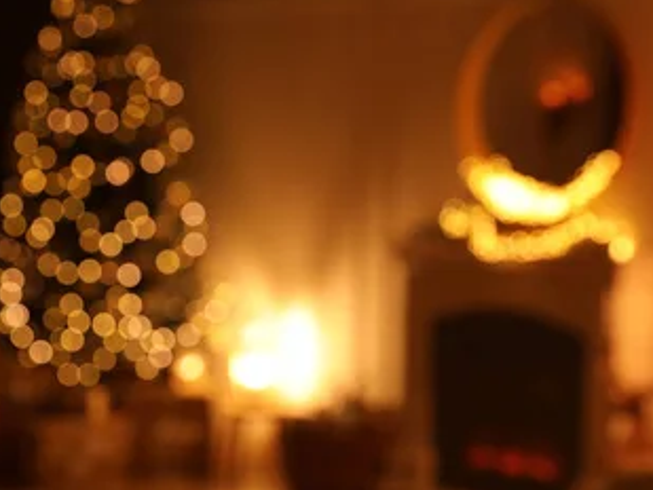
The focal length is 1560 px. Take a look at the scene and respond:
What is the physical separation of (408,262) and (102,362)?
4.70 feet

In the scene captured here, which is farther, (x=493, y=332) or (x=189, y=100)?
(x=189, y=100)

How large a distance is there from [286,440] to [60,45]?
2.01 metres

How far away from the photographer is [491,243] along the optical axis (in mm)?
5975

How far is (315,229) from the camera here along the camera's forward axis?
694cm

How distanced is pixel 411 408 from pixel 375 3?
1759 millimetres

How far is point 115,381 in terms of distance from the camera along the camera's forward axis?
22.1 feet

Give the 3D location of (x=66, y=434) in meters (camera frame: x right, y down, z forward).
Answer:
(-1.07, 0.78, 6.42)

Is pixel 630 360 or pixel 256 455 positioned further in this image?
pixel 256 455

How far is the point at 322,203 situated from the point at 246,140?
0.51 metres

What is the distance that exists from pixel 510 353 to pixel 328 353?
3.93 ft

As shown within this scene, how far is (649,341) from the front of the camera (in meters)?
5.75

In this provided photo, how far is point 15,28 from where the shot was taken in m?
7.19

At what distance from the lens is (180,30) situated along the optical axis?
7310 millimetres

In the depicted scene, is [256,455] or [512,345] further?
[256,455]

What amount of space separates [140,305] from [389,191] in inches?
46.5

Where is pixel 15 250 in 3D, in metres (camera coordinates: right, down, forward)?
(-1.35, 0.02, 6.76)

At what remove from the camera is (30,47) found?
23.5 feet

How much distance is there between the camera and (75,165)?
22.0ft

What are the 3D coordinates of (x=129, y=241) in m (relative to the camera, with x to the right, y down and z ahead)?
(-0.85, -0.01, 6.76)

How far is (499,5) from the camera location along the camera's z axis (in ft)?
20.4
